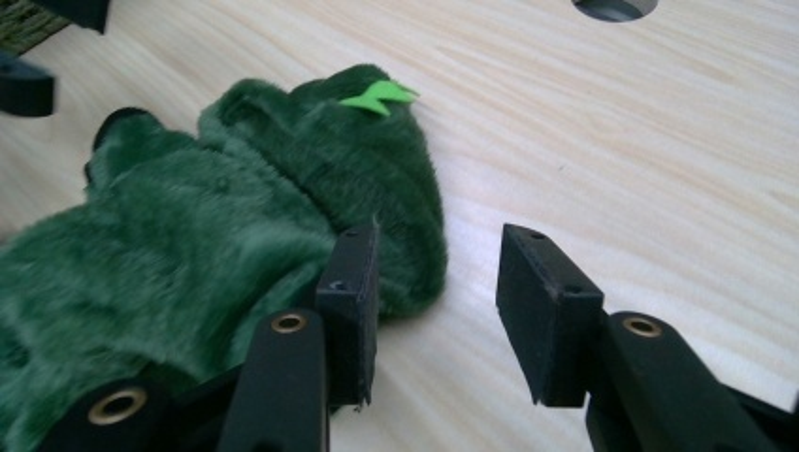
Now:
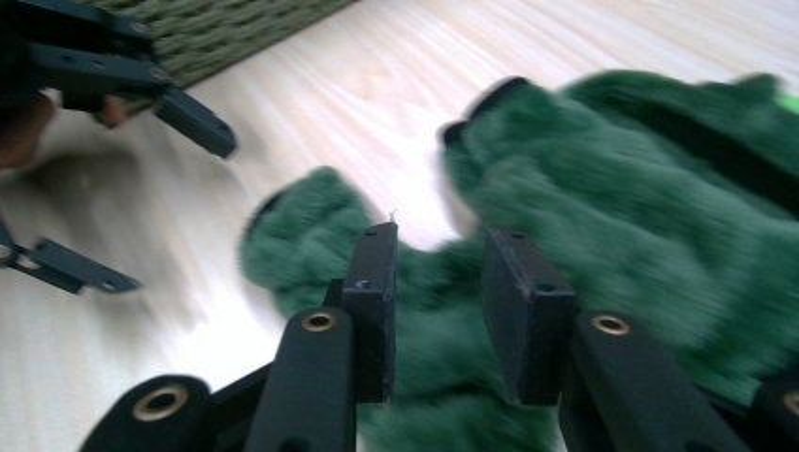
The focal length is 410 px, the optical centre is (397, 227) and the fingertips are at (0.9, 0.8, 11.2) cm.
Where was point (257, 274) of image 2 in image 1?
out of view
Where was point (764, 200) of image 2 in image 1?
[295, 194]
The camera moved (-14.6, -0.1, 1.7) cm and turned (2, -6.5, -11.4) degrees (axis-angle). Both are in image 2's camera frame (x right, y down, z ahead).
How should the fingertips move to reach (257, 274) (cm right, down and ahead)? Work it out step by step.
Same point in image 1: out of view, so can't triangulate
Estimated depth ≈ 17.3 cm
Right of the camera = (x - centre x) × depth / focal length = (257 - 397) × 17.3 / 410 = -5.9 cm
Down from the camera = (y - centre y) × depth / focal length = (274 - 227) × 17.3 / 410 = 2.0 cm
Offset = (right, down, depth) - fingertips = (-5.9, 2.0, 17.3) - (0.9, 0.8, 11.2) = (-6.8, 1.2, 6.1) cm
Between the fingers? no
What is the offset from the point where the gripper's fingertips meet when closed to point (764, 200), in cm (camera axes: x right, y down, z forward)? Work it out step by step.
Same point in image 1: (295, 194)
Lens distortion: small
Corrected for the turn = (295, 194) rotated by (-2, 6.5, 11.4) degrees = (350, 194)
Parallax in x = 350 - 764 = -414 px
Pixels from centre = 350 - 397 = -47 px
Depth = (focal length × move right - pixels from centre × move ahead) / parallax = (410 × (-14.6) - (-47) × 1.7) / (-414) = (-5986 - (-79.9)) / (-414) = -5906.1 / (-414) = 14.3 cm
Right of the camera = (x - centre x) × depth / focal length = (764 - 397) × 14.3 / 410 = 12.8 cm
Down from the camera = (y - centre y) × depth / focal length = (200 - 227) × 14.3 / 410 = -0.9 cm
Offset = (right, down, depth) - fingertips = (12.8, -0.9, 14.3) - (0.9, 0.8, 11.2) = (11.9, -1.7, 3.1) cm
Between the fingers? no
